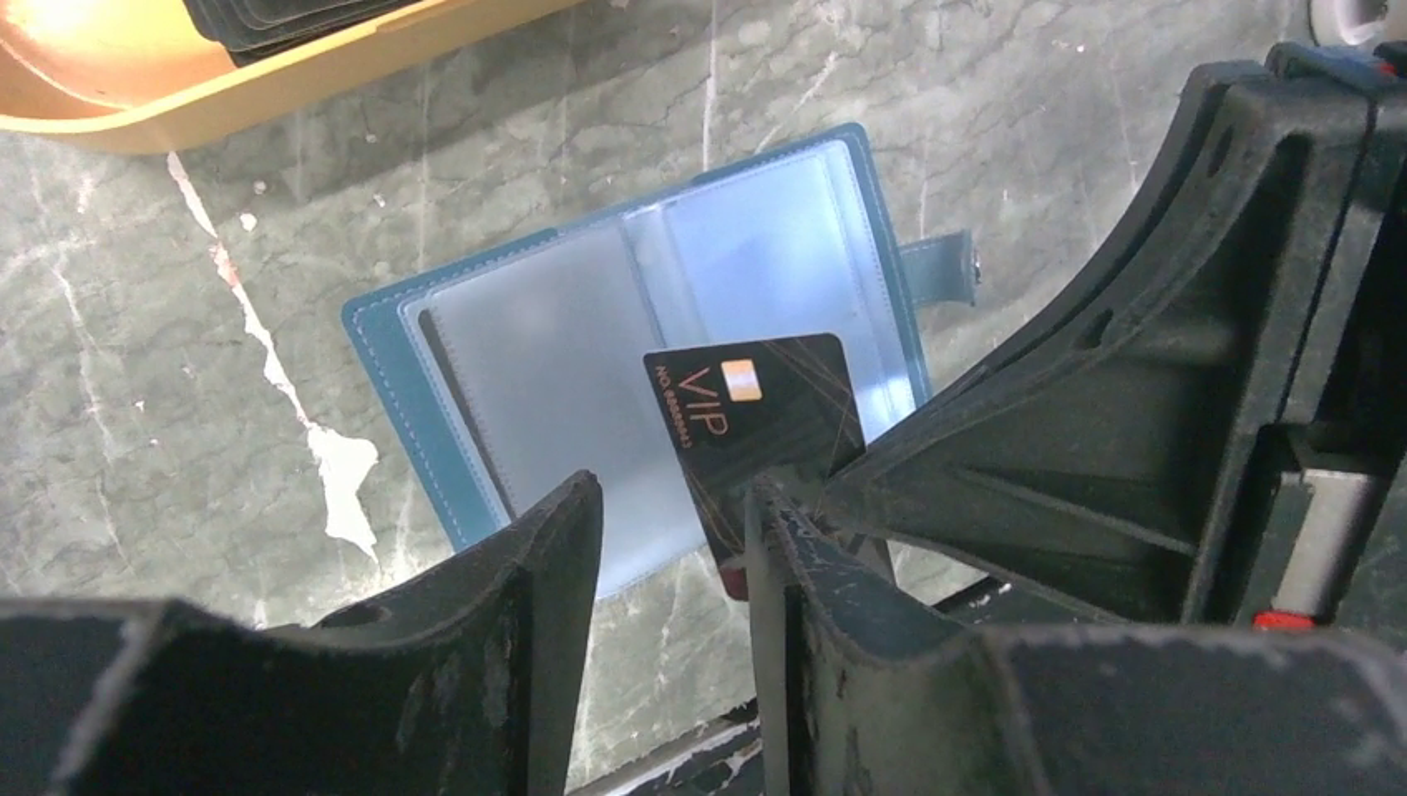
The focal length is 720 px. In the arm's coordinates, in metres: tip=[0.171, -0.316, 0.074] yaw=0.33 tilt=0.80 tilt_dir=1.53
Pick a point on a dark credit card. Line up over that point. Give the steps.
Dark credit card: pixel (754, 398)
Where the gripper would land: (602, 428)
Error right in the image ≈ 0.030 m
Error up in the image ≈ 0.013 m
Image right, in the arm's axes = (cos(yaw), sin(yaw)) = (cos(0.33), sin(0.33)) = (0.946, 0.324)
Image up, in the arm's axes = (-sin(yaw), cos(yaw)) = (-0.324, 0.946)
Move = error right * image right + error up * image up = 0.030 * (0.946, 0.324) + 0.013 * (-0.324, 0.946) = (0.024, 0.022) m
New position = tip + move = (0.171, -0.316) + (0.024, 0.022) = (0.195, -0.294) m
Length of the move = sqrt(0.024^2 + 0.022^2) = 0.033 m
Already lined up (within 0.02 m)? 0.033 >= 0.02, so no
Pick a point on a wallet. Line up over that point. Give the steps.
Wallet: pixel (505, 340)
Where the gripper would land: (602, 428)
Error right in the image ≈ -0.027 m
Error up in the image ≈ 0.026 m
Image right, in the arm's axes = (cos(yaw), sin(yaw)) = (cos(0.33), sin(0.33)) = (0.946, 0.324)
Image up, in the arm's axes = (-sin(yaw), cos(yaw)) = (-0.324, 0.946)
Move = error right * image right + error up * image up = -0.027 * (0.946, 0.324) + 0.026 * (-0.324, 0.946) = (-0.034, 0.016) m
New position = tip + move = (0.171, -0.316) + (-0.034, 0.016) = (0.137, -0.300) m
Length of the move = sqrt((-0.034)^2 + 0.016^2) = 0.038 m
Already lined up (within 0.02 m)? 0.038 >= 0.02, so no
